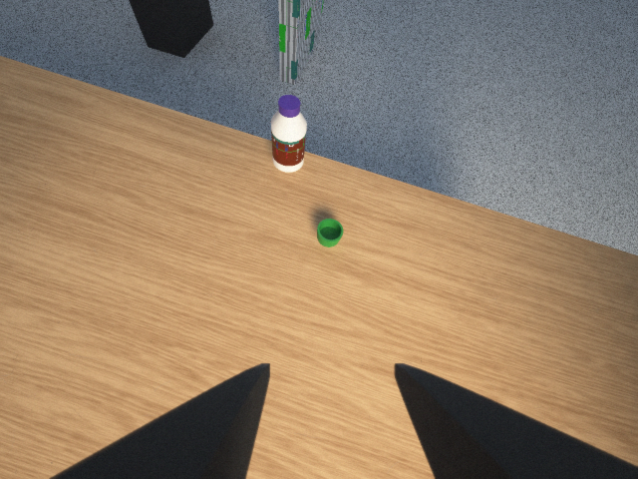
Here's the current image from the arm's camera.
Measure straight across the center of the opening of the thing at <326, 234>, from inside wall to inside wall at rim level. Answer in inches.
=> 1.3 inches
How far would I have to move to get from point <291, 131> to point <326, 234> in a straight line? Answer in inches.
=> 6.1 inches
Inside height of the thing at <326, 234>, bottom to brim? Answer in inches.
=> 0.7 inches
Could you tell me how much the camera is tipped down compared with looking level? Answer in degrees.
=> 63°
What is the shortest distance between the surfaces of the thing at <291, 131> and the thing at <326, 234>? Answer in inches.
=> 4.5 inches
